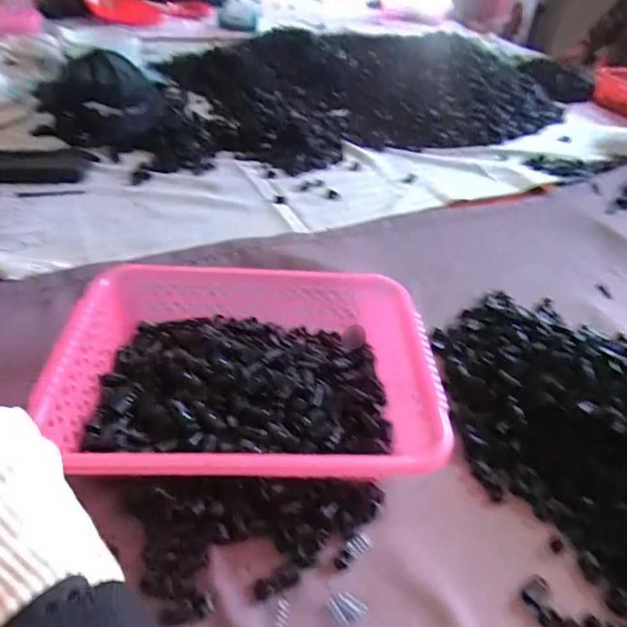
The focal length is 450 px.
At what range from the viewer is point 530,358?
446 mm

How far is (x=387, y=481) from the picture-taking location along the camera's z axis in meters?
0.376

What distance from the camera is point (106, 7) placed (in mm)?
1446

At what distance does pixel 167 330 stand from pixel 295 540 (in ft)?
0.805

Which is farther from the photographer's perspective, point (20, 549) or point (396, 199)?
point (396, 199)

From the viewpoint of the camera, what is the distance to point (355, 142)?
0.871 metres

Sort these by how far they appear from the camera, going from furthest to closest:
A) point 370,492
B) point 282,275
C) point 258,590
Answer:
point 282,275, point 370,492, point 258,590

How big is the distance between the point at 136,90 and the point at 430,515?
0.881m

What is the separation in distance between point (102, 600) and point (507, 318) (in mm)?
478

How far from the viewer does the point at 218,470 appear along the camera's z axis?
30.9cm

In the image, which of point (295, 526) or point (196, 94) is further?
point (196, 94)

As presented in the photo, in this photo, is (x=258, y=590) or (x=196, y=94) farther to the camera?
(x=196, y=94)

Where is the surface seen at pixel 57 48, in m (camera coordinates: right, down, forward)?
(-0.660, -0.685, 1.163)

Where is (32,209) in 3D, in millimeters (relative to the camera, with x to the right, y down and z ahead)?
(-407, -150, 652)

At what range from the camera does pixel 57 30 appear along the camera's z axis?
1.153m

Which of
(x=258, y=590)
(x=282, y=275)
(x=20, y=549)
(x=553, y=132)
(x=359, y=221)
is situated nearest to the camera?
(x=20, y=549)

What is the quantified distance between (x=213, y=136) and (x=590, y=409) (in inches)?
28.59

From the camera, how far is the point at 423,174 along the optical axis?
0.822 m

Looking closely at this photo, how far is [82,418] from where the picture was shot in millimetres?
366

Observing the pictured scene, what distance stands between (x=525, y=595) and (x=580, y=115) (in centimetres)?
115.3

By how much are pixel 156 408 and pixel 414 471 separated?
0.692ft

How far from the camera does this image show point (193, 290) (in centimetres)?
46.1

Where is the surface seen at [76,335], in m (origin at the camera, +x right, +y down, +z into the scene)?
(-0.200, 0.019, 0.379)
